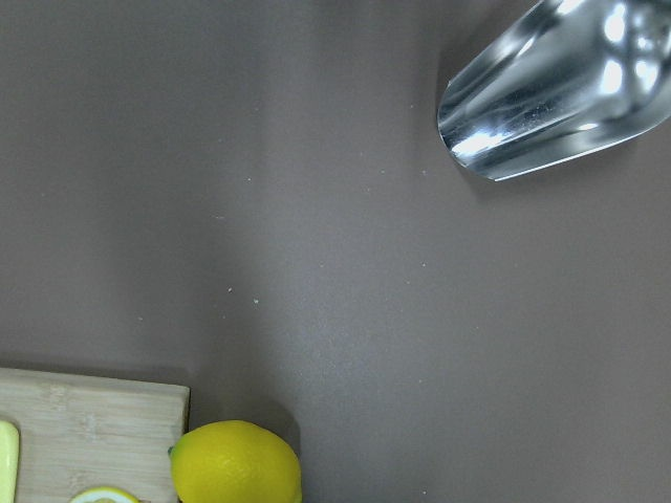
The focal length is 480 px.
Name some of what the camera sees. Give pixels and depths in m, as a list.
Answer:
- metal scoop (556, 90): 0.296 m

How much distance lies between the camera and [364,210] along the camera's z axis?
32.9 centimetres

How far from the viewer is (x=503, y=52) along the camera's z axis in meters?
0.288

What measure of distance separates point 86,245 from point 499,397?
31.5 centimetres

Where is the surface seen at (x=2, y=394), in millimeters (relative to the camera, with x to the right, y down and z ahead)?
(-227, 98, 328)

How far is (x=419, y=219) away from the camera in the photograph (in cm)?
33.2

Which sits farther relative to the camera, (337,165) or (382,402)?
(382,402)

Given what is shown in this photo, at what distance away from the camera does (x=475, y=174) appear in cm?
32.7

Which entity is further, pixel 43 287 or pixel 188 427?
pixel 188 427

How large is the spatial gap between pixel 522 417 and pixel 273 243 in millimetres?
231

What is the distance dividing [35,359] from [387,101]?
0.302 m

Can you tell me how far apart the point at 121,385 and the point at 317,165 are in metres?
0.205

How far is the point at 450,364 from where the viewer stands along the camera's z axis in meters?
0.357

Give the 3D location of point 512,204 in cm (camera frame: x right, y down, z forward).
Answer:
(12.0, -3.1, 33.3)

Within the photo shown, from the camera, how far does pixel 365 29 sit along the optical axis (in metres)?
0.304

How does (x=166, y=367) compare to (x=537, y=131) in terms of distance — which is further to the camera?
(x=166, y=367)

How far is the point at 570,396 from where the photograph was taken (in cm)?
36.8

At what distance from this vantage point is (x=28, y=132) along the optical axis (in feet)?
1.010
